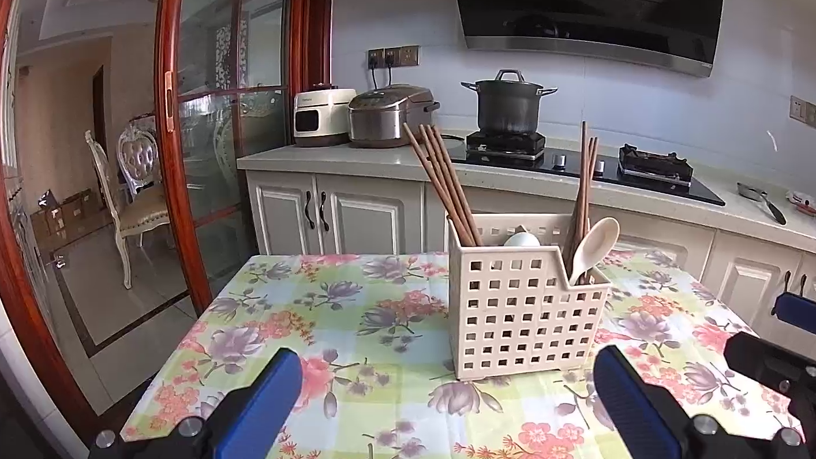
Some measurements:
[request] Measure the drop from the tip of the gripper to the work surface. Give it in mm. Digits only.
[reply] 176
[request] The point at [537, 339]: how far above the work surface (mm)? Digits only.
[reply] 53
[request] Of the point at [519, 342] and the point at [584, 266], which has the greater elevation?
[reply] point at [584, 266]
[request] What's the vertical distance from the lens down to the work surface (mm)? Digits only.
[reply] 262
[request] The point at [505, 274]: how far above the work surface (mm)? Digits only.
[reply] 125
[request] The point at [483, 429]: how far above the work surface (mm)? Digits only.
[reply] 0
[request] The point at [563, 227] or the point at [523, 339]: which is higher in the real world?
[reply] point at [563, 227]
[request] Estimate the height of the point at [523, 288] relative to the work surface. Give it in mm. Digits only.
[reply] 111
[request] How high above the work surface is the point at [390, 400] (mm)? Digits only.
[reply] 0
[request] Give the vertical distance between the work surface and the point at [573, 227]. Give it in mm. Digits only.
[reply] 141
